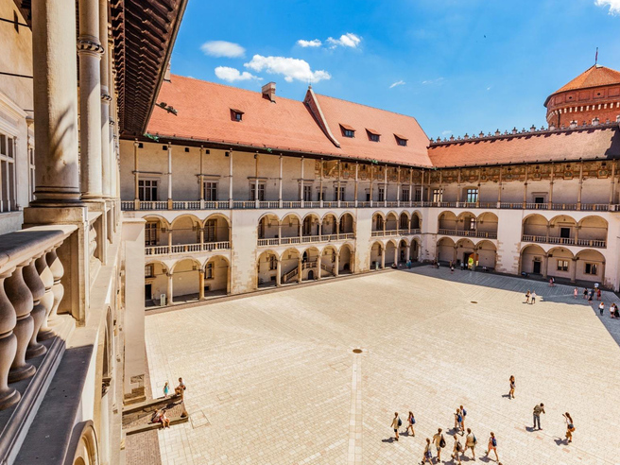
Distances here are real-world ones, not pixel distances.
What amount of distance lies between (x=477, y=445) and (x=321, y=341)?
8.55 metres

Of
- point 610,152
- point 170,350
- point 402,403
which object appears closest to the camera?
point 402,403

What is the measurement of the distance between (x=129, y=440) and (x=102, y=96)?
9.83 metres

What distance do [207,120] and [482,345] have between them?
21.8 m

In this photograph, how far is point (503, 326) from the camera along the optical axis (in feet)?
68.7

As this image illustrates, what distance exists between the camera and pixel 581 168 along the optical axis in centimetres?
3132

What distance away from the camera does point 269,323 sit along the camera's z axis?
808 inches

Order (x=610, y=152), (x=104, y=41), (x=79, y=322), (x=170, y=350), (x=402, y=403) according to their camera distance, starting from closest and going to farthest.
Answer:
(x=79, y=322) < (x=104, y=41) < (x=402, y=403) < (x=170, y=350) < (x=610, y=152)

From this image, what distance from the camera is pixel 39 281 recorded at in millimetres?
2152

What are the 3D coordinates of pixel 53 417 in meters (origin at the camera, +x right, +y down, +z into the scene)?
(-1.33, 0.96, 1.96)

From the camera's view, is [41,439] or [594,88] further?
[594,88]

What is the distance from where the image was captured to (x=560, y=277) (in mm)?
33531

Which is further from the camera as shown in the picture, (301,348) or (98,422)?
(301,348)

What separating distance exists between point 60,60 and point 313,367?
47.3 ft

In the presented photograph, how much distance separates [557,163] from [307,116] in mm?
22458

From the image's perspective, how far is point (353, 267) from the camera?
33769 mm

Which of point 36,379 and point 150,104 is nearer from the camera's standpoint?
point 36,379

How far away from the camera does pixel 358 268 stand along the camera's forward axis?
3401 centimetres

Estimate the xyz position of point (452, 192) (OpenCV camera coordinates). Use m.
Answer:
(15.24, -4.30, 39.54)

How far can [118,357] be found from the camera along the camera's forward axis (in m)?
9.99

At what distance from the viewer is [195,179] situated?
82.6 feet

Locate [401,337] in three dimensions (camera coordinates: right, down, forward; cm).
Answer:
(466, 537, 1888)

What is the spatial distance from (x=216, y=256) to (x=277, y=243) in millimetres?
4723
